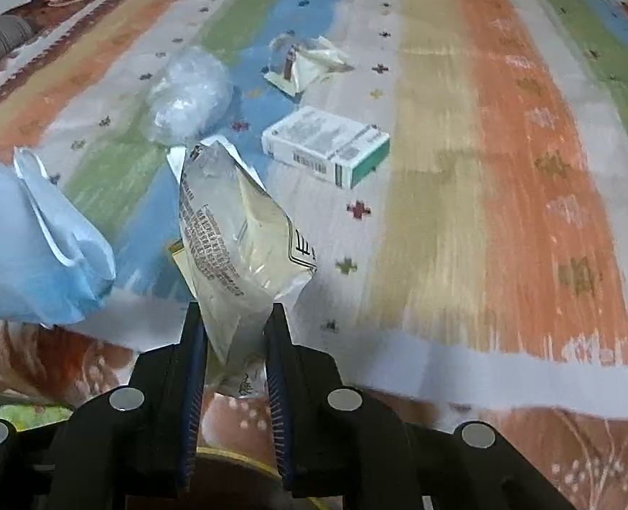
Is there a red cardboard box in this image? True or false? False.
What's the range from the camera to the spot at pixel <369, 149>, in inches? Around 14.9in.
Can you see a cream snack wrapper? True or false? True.
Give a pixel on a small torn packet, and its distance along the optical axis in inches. <306, 62>, 18.2in
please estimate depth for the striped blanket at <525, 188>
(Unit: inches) Around 14.4in.
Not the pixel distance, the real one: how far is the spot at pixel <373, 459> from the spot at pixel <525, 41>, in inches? Around 26.1in.
